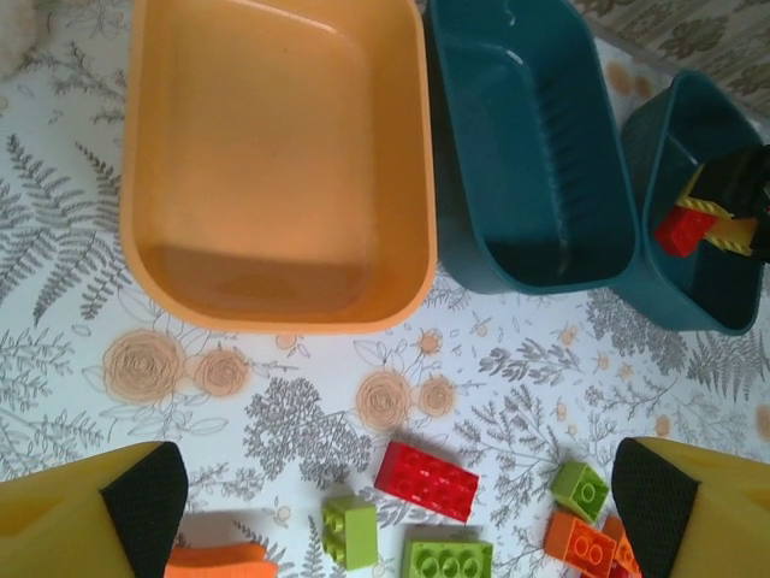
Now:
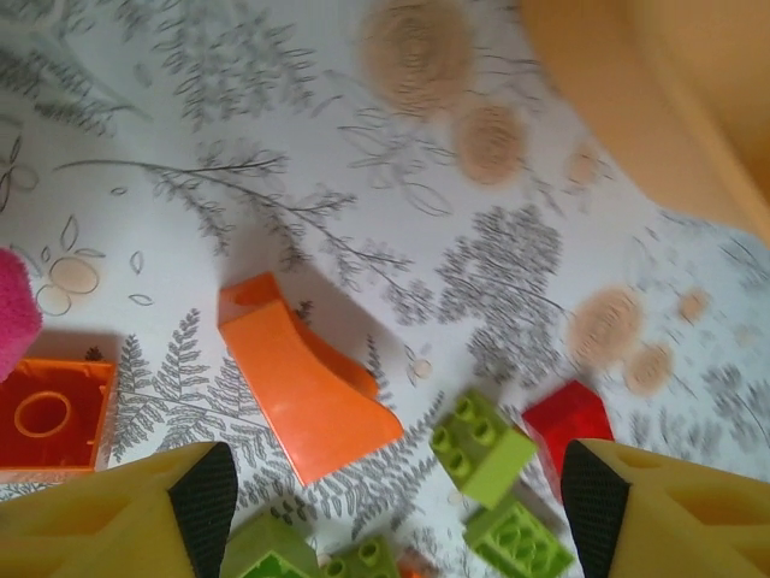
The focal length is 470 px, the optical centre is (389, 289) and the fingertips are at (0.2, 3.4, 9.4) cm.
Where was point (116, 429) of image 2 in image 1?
out of view
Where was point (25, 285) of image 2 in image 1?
out of view
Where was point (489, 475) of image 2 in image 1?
[355, 545]
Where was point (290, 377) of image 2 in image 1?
out of view
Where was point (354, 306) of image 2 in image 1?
[210, 514]
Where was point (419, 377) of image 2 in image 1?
[285, 519]
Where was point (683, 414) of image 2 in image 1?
[490, 399]
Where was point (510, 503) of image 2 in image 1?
[410, 546]
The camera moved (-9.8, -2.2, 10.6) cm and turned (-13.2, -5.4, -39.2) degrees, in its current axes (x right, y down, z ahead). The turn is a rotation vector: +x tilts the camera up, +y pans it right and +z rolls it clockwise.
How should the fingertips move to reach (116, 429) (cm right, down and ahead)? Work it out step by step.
Same point in image 1: out of view, so can't triangulate
Estimated depth ≈ 16.0 cm
Right of the camera = (x - centre x) * depth / focal length = (116 - 389) * 16.0 / 470 = -9.3 cm
Down from the camera = (y - centre y) * depth / focal length = (429 - 289) * 16.0 / 470 = 4.8 cm
From the fingertips = (right, down, depth) - fingertips = (-9.3, 4.8, 16.0) - (0.2, 3.4, 9.4) = (-9.5, 1.4, 6.6) cm
Is that point where the fingertips would close? no
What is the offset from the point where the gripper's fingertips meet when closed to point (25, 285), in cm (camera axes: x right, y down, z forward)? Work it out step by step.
Same point in image 1: out of view, so can't triangulate
Estimated depth ≈ 10.1 cm
Right of the camera = (x - centre x) * depth / focal length = (25 - 389) * 10.1 / 470 = -7.8 cm
Down from the camera = (y - centre y) * depth / focal length = (285 - 289) * 10.1 / 470 = -0.1 cm
From the fingertips = (right, down, depth) - fingertips = (-7.8, -0.1, 10.1) - (0.2, 3.4, 9.4) = (-8.0, -3.5, 0.7) cm
Is that point where the fingertips would close? no
